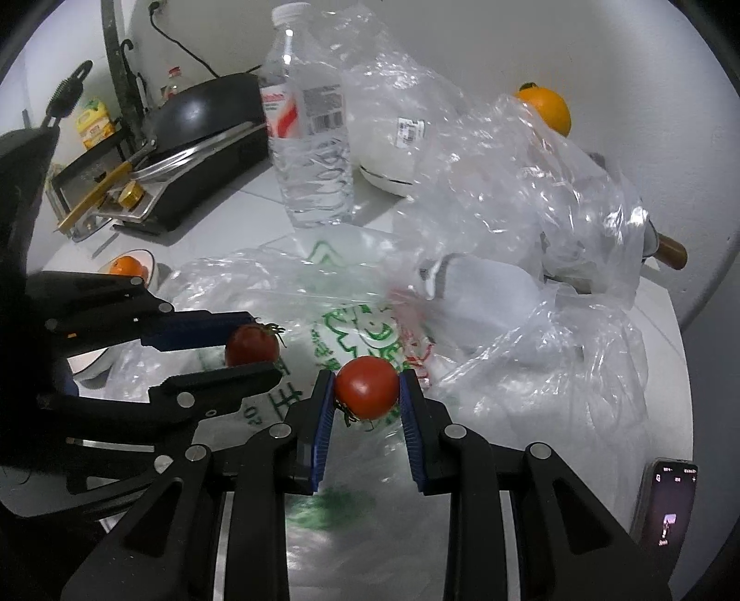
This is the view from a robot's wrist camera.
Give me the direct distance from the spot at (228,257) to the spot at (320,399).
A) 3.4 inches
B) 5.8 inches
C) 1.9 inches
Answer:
B
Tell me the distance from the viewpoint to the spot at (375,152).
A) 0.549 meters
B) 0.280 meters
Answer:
B
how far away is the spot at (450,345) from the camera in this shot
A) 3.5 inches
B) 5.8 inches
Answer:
B
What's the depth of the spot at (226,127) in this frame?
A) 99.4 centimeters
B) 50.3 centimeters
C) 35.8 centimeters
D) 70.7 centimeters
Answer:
C
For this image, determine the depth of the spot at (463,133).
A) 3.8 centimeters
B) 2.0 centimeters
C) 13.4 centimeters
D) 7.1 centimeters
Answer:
C
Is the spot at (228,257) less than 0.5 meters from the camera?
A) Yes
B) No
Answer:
A
